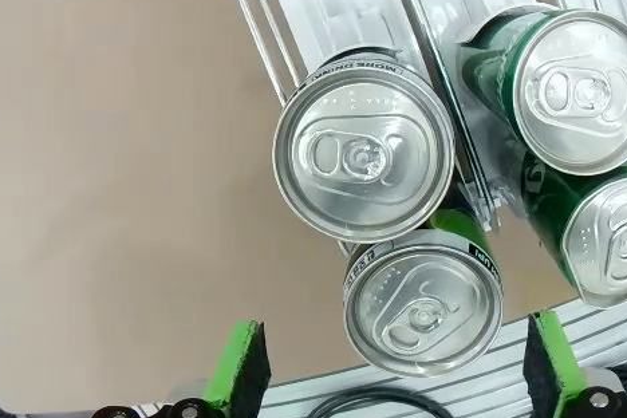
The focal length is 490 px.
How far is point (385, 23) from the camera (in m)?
0.259
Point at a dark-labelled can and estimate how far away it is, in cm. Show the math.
Location: (424, 294)
Edge pixels: (348, 337), (494, 266)
Span in pixels = √((494 − 348)² + (337 − 266)²) = 162 px
Real span ≈ 5.5 cm
Distance from the camera = focal length × real span / span in pixels = 490 × 5.5 / 162 = 16.6 cm
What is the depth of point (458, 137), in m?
0.272
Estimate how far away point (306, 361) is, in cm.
34.7
